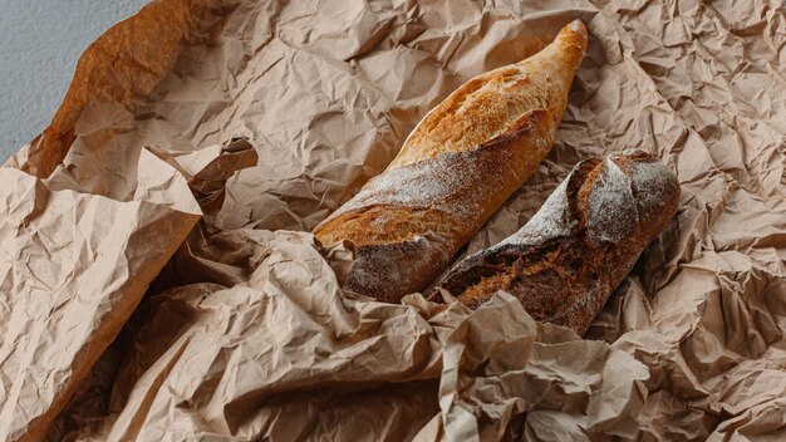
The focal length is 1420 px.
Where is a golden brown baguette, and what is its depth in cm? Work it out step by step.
Pixel: (455, 171)
Edges: (347, 286), (585, 30)
Size in the image = √((585 - 347)² + (286 - 30)²) = 350 px
Actual size ≈ 25.0 cm
Depth = focal length × actual size / size in the image = 1420 × 25.0 / 350 = 101.4 cm
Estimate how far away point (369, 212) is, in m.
0.99
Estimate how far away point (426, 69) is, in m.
1.11
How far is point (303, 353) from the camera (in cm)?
81.7
